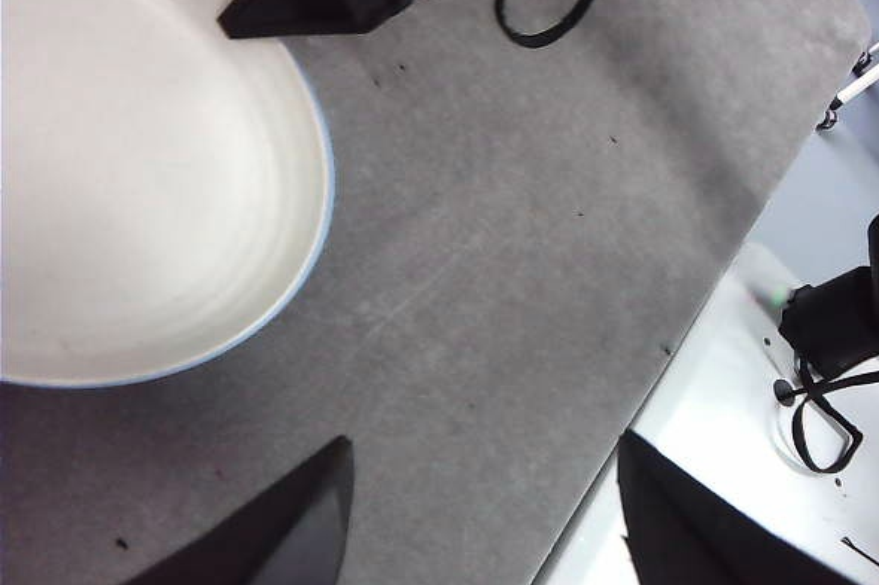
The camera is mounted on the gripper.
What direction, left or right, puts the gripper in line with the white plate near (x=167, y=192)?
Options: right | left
left
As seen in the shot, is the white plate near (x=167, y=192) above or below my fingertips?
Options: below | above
above
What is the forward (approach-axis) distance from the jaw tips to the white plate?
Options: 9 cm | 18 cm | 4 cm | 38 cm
18 cm
